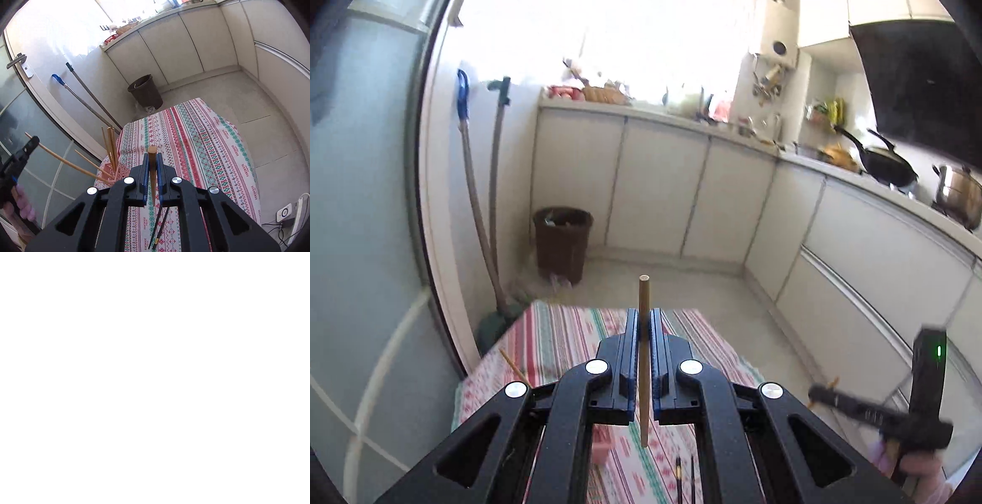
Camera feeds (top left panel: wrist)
Is it pixel (194, 153) or pixel (87, 117) that's farther from the camera?
=> pixel (87, 117)
Is it the cloth-covered counter at (194, 135) or pixel (233, 199) that's farther from the camera?
=> cloth-covered counter at (194, 135)
Is it pixel (182, 193) or pixel (84, 157) that's farther from the camera?
=> pixel (84, 157)
Is it pixel (160, 179) or pixel (110, 32) that's farther from the camera?
=> pixel (110, 32)
How long would a straight line from pixel (110, 32) to the cloth-covered counter at (194, 135) be, in cm? No need to be exact. Leave out the unit.
=> 164
If I drew a straight line from pixel (194, 153) to pixel (160, 179), how long would it be, in cm? No need to be exact. Leave out the unit.
=> 32
how far is pixel (182, 193) from pixel (87, 117) in real life
In cm, please. No need to be exact. Leave out the unit.
=> 77
